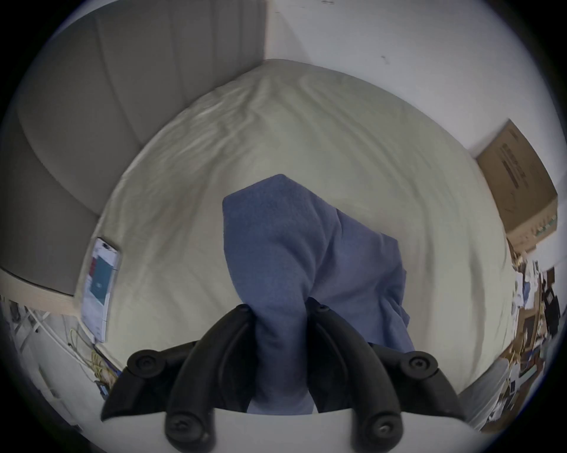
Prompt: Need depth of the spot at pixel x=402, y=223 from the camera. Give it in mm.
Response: 229mm

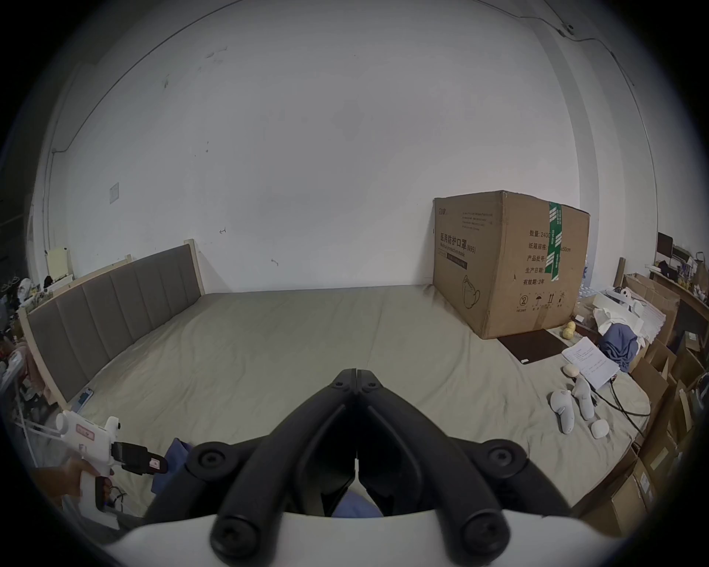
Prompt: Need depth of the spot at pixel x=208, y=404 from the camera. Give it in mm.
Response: 395mm

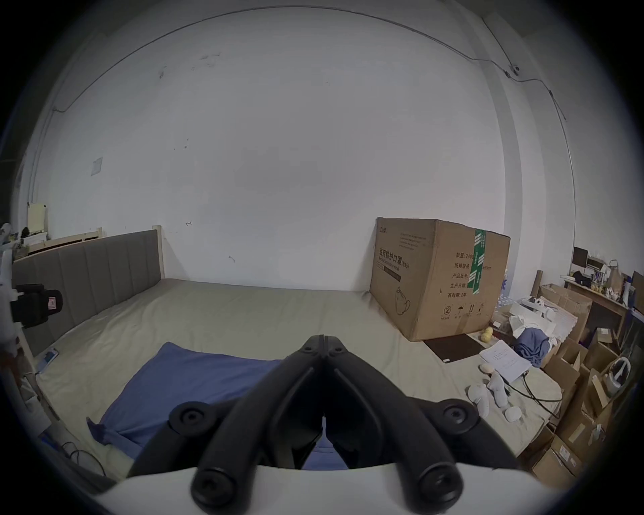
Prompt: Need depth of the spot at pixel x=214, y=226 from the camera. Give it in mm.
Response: 1110mm

